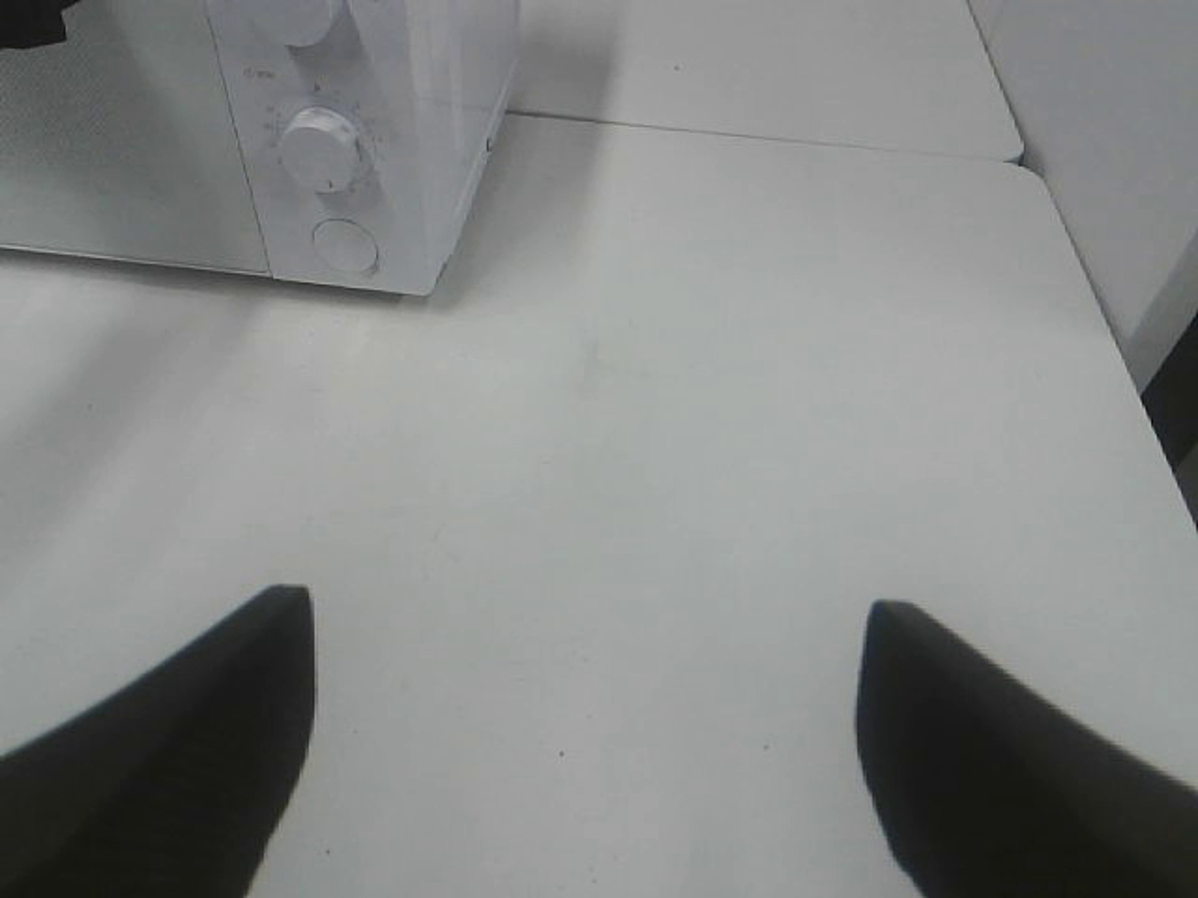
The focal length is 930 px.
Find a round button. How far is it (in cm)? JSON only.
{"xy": [347, 247], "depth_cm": 50.8}
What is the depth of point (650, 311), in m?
0.545
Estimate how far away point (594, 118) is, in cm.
69.7
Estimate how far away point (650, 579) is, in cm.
41.3
